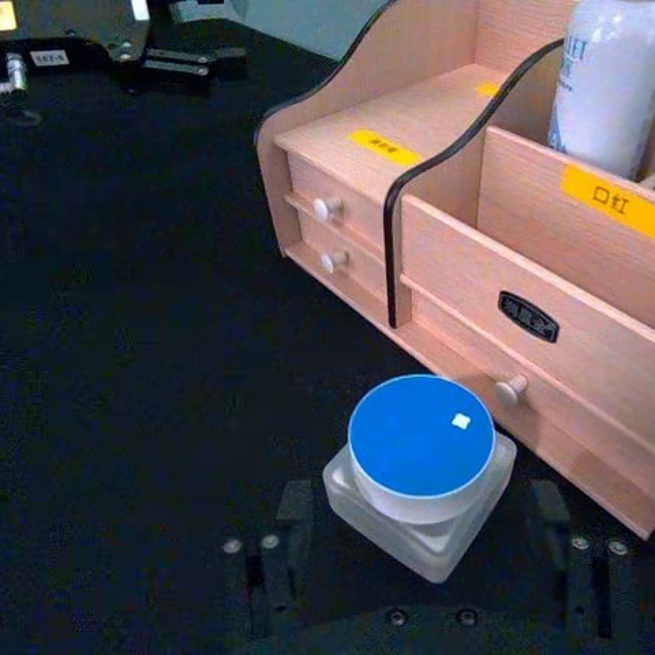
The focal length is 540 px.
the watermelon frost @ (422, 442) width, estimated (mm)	67
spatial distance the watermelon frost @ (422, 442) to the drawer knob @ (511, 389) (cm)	7
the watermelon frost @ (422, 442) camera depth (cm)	19
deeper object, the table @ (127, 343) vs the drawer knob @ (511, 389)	table
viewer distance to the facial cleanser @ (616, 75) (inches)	9
